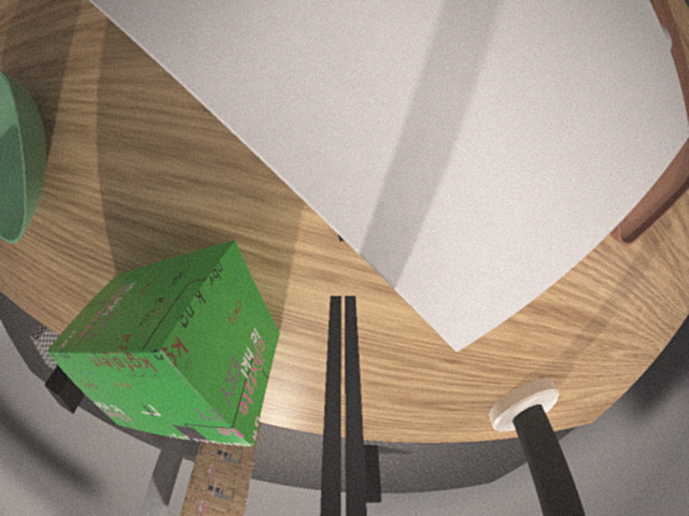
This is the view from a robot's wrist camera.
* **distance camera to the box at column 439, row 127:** 5 cm
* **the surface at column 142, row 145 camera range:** 13 cm
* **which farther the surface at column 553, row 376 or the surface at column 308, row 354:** the surface at column 553, row 376
